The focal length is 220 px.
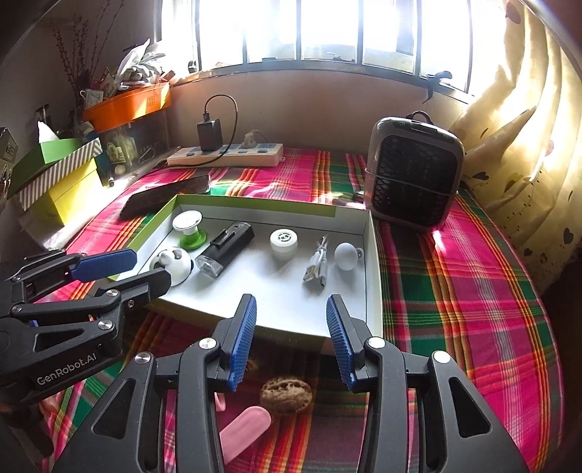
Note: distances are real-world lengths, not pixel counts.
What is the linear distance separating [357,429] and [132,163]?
66.5cm

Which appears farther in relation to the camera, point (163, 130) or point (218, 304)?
point (163, 130)

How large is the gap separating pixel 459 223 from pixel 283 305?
30.6 cm

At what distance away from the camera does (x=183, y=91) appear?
474mm

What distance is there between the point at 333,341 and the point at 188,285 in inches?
6.13

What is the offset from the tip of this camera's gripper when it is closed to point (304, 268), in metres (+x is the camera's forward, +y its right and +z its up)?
(0.085, 0.013, 0.014)

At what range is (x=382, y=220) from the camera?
0.270 metres

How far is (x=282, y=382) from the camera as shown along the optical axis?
4.58 inches

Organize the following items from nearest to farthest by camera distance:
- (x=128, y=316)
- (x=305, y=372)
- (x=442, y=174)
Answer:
(x=305, y=372) < (x=128, y=316) < (x=442, y=174)

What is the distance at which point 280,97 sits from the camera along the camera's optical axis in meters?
0.454

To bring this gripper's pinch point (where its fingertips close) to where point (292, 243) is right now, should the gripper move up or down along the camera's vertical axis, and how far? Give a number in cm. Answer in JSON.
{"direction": "up", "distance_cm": 3.7}

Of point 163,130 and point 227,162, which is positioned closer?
point 227,162

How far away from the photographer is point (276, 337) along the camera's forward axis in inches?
5.51

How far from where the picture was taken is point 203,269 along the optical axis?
20.6 centimetres

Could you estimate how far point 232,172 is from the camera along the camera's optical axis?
1.285 ft

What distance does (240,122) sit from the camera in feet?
1.681

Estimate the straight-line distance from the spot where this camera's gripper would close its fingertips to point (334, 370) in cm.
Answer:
6.5

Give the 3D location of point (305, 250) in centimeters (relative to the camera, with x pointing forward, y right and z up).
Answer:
(23.2, 1.6, -0.6)

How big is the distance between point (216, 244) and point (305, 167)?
0.264 metres

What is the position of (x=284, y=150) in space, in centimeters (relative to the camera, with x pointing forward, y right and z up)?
(48.3, -1.2, 21.4)

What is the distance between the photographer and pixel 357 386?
0.212ft

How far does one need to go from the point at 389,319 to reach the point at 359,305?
0.030 metres

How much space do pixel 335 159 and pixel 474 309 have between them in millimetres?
380

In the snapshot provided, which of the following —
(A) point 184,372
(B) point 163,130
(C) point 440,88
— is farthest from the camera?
(B) point 163,130

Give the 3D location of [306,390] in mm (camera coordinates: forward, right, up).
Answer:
(116, 10, -89)

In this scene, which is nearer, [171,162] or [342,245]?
[342,245]

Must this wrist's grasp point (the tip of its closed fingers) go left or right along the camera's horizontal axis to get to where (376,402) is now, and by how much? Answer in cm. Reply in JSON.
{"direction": "right", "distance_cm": 2.4}
